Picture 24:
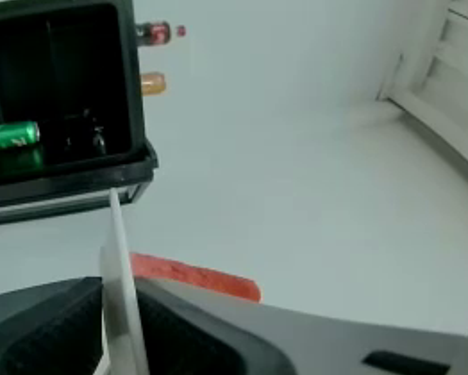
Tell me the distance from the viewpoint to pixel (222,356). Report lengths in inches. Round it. Looks like 3 inches.
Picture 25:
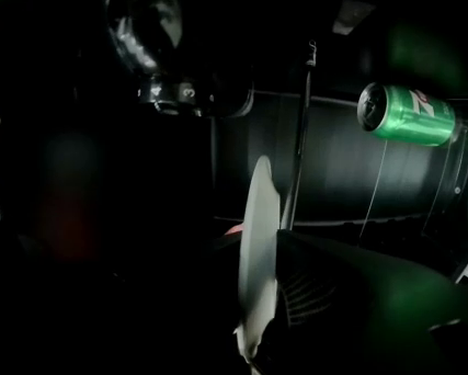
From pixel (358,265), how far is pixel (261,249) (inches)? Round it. approx 2 inches
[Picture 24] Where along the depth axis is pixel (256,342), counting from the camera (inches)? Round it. Somewhere near 3 inches.
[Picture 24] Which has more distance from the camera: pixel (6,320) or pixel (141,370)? Probably pixel (141,370).
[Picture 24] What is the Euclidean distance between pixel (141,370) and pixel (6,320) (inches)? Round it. I'd say 2 inches.
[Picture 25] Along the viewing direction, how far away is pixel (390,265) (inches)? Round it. 2 inches or so.
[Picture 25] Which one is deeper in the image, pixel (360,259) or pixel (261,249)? Pixel (261,249) is farther.
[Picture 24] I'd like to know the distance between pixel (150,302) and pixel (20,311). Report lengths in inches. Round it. Around 2 inches, point to point.
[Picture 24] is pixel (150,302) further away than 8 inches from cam no
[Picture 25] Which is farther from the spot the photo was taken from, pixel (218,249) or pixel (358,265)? That's pixel (218,249).
